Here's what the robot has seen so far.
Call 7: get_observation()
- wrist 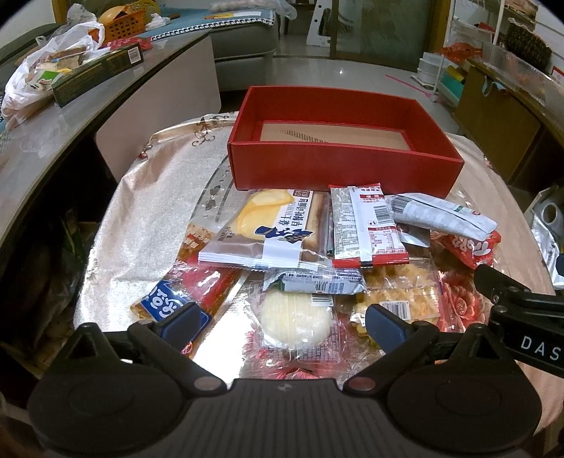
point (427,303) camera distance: 0.200m
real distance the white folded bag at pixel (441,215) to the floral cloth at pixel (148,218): 0.320m
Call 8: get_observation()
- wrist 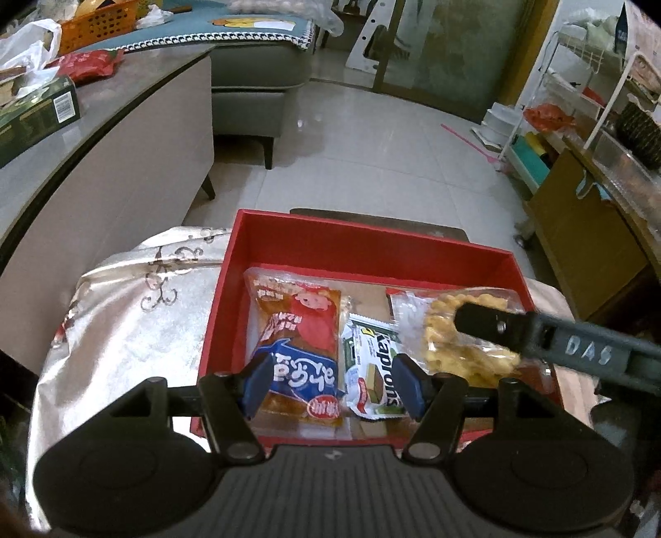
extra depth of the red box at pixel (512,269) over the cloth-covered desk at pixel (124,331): 0.054m
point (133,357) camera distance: 0.219m
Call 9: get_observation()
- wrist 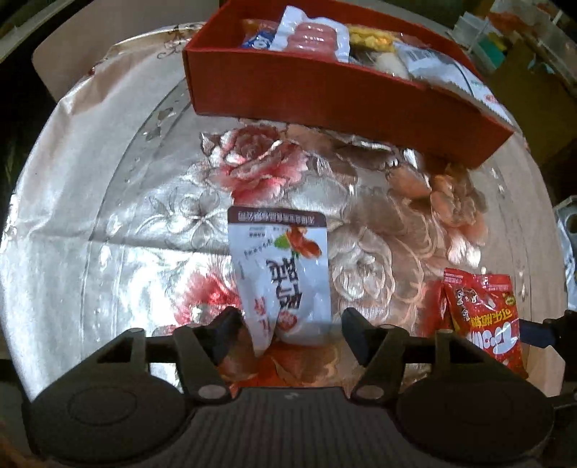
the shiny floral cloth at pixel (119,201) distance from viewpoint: 0.170m
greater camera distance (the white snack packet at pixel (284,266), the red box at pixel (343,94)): the red box
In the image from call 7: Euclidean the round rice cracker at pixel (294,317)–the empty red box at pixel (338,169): 0.175m
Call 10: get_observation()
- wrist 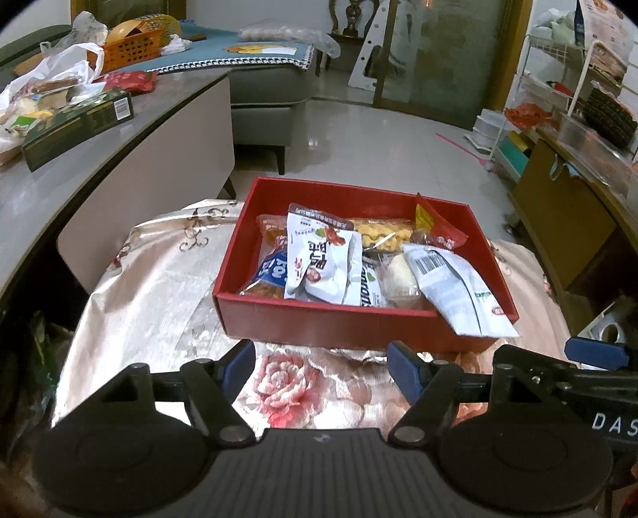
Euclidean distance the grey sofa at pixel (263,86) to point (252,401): 0.766m
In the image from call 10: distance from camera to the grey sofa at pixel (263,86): 0.671m
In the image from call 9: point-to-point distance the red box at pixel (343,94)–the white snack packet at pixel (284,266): 0.133m
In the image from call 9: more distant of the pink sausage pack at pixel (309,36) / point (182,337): the pink sausage pack at pixel (309,36)
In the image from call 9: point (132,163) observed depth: 0.180m
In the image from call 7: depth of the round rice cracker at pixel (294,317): 0.190m
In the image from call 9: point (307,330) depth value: 0.144m
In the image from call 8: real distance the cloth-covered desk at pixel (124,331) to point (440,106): 1.827m
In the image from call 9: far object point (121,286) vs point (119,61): point (119,61)
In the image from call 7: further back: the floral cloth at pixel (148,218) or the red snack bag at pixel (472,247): the floral cloth
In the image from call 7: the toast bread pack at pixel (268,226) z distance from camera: 0.219m
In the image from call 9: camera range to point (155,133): 0.191m
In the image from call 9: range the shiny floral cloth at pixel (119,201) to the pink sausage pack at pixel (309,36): 0.208m
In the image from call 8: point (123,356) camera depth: 0.217m
